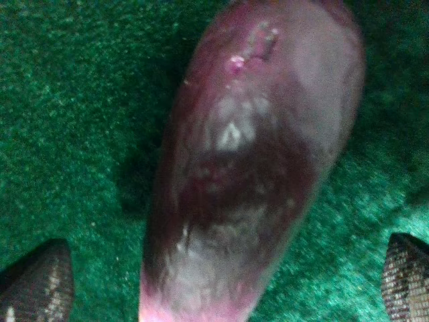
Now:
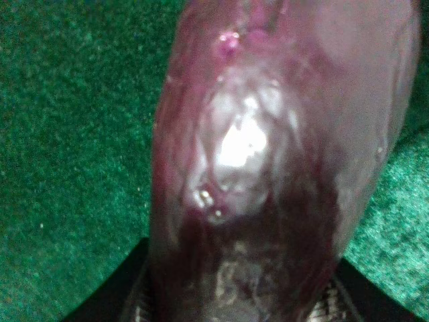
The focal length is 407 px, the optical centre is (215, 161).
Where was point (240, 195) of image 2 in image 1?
moved
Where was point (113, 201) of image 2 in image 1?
[88, 272]
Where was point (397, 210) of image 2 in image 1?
hidden
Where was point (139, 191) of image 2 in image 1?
[118, 261]
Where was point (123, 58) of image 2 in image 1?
[89, 114]
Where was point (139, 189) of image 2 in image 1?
[117, 258]
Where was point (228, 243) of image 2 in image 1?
moved
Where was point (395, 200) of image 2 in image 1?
hidden
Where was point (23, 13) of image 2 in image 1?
out of view
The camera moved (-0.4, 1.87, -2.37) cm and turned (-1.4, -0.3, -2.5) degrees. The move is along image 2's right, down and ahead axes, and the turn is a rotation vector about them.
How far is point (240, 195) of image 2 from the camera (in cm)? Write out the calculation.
Match in image 1: it moved, so can't triangulate
Depth ≈ 7.0 cm
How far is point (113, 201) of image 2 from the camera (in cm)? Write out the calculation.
Match in image 1: (88, 272)
Lens distortion: small
With the camera's turn undone = (88, 272) rotated by (1.4, 0.3, 2.5) degrees = (87, 256)
Disparity in y = 256 - 201 = 55 px
Pixels from centre = 256 - 161 = 95 px
Depth = (focal length × move down - pixels from centre × move ahead) / disparity = (407 × 1.87 - 95 × (-2.37)) / 55 = (761.09 - (-225.15)) / 55 = 986.24 / 55 = 17.9 cm
